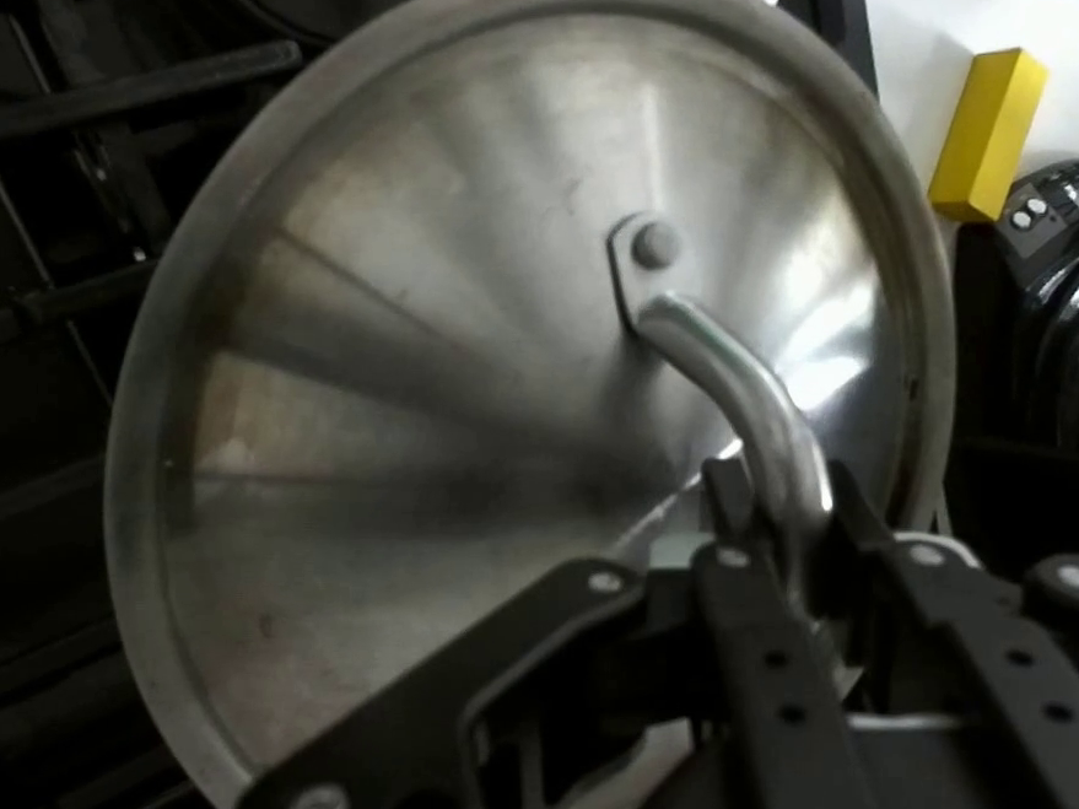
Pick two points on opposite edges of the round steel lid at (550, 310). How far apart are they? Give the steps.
Actual span ≈ 17.1 cm
Edges: (107, 494), (907, 163)
Span in pixels = √((907 − 107)² + (494 − 163)²) = 866 px
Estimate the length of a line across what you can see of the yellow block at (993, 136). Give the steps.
Actual span ≈ 3.7 cm
Edges: (951, 122), (1022, 146)
Span in pixels = √((1022 − 951)² + (146 − 122)²) = 75 px
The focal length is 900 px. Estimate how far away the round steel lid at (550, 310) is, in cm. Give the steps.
Distance = focal length × actual span ÷ span in pixels = 900 × 17.1 ÷ 866 = 17.8 cm
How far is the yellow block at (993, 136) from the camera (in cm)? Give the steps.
Distance = focal length × actual span ÷ span in pixels = 900 × 3.7 ÷ 75 = 44.4 cm
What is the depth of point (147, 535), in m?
0.154
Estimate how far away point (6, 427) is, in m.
0.285
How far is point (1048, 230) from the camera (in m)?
0.471
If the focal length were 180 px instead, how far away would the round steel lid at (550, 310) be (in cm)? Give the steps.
Distance = focal length × actual span ÷ span in pixels = 180 × 17.1 ÷ 866 = 3.6 cm
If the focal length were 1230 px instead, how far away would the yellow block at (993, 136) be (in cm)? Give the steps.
Distance = focal length × actual span ÷ span in pixels = 1230 × 3.7 ÷ 75 = 60.7 cm
